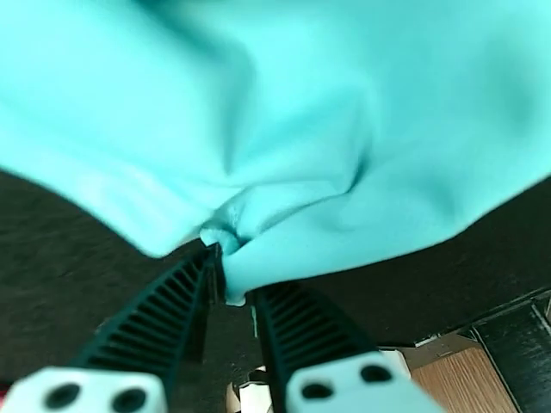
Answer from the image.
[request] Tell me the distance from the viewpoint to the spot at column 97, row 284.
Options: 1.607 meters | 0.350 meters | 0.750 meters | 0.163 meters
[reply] 0.163 meters
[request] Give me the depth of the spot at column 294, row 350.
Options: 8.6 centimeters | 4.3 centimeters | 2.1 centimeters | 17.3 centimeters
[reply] 8.6 centimeters
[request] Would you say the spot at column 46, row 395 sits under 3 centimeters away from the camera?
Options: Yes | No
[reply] No
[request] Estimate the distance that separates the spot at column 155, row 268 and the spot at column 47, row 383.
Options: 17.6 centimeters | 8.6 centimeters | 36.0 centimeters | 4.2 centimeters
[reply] 8.6 centimeters
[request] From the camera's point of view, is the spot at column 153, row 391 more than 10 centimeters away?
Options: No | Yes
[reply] No
